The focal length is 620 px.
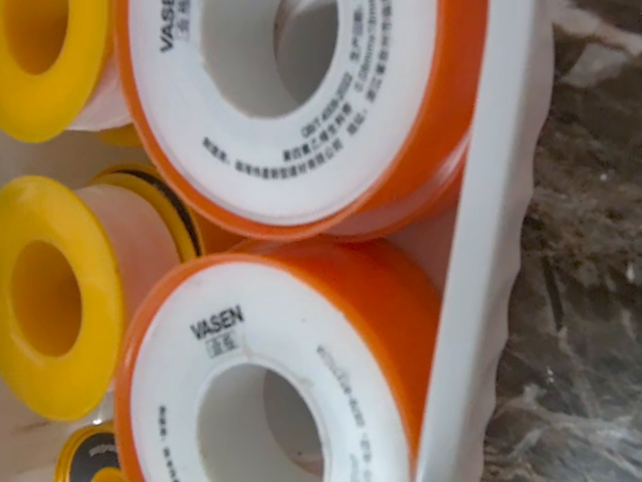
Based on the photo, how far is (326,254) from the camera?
0.118 metres

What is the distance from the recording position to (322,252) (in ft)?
0.390

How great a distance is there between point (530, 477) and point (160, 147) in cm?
11.2

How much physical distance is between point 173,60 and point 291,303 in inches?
2.00

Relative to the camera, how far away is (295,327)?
0.373ft

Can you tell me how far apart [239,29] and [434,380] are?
74mm

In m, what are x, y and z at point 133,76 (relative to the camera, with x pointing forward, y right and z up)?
(0.131, -0.037, 0.031)

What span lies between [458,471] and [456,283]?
26 millimetres

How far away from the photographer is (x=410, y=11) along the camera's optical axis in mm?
96

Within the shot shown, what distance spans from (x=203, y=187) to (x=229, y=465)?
0.054m

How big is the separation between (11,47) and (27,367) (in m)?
0.075

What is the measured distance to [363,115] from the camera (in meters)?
0.104

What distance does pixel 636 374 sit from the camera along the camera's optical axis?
0.130m

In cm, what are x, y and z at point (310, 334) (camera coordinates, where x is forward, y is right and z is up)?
(11.2, -0.1, -1.6)

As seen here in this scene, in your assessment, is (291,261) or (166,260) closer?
(291,261)

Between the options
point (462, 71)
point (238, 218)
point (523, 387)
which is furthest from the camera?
point (523, 387)

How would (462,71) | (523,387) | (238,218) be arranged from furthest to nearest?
1. (523,387)
2. (238,218)
3. (462,71)

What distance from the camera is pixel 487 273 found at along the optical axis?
0.083 metres

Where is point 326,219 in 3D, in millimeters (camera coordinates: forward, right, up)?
(110, 2, 4)

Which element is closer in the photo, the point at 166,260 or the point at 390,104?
the point at 390,104

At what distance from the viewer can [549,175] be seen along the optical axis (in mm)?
137

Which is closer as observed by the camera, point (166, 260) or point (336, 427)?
point (336, 427)

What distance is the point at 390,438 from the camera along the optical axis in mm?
104
